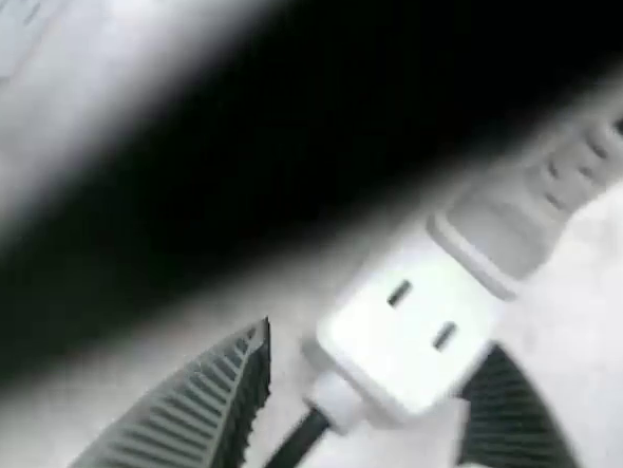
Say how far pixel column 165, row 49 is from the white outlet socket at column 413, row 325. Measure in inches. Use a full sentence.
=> From pixel column 165, row 49 to the white outlet socket at column 413, row 325 it is 3.0 in.
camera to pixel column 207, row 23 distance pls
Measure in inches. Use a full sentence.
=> Measured from the camera, pixel column 207, row 23 is 3.9 in away.
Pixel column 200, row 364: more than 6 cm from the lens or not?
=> Yep.
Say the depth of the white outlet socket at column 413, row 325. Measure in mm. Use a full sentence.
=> Relative to the camera, the white outlet socket at column 413, row 325 sits at a depth of 92 mm.
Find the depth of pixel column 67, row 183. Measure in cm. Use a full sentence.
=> Pixel column 67, row 183 appears at a camera distance of 11.2 cm.
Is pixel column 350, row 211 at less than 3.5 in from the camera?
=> Nope.
